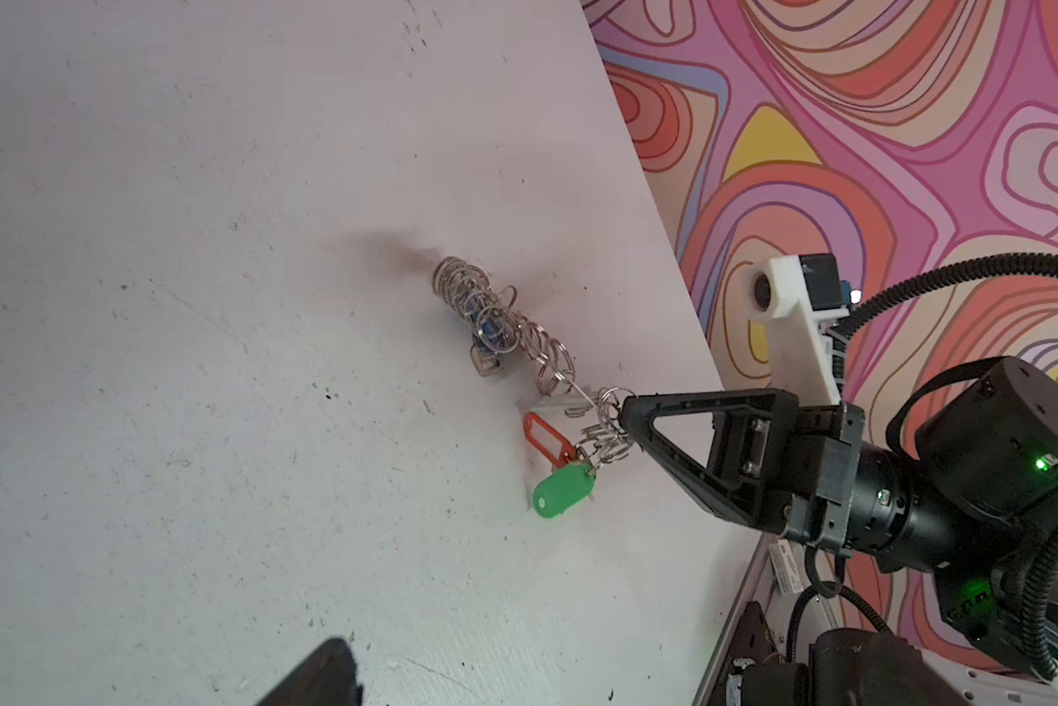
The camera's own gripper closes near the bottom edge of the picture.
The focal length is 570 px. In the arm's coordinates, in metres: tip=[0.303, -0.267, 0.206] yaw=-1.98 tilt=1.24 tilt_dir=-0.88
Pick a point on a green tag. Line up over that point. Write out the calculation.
Green tag: pixel (569, 483)
Going straight down, the gripper lands at: (147, 700)
Error right in the image ~ 0.192 m
Error up in the image ~ 0.118 m
Image right, in the arm's axes = (cos(yaw), sin(yaw)) = (cos(-1.98), sin(-1.98)) = (-0.398, -0.917)
Image up, in the arm's axes = (-sin(yaw), cos(yaw)) = (0.917, -0.398)
Move = error right * image right + error up * image up = 0.192 * (-0.398, -0.917) + 0.118 * (0.917, -0.398) = (0.032, -0.223) m
Goal = tip + move = (0.303, -0.267) + (0.032, -0.223) = (0.335, -0.490) m
Length of the move = sqrt(0.032**2 + (-0.223)**2) = 0.225 m
Lined up before the move (within 0.02 m)? 0.225 >= 0.02, so no
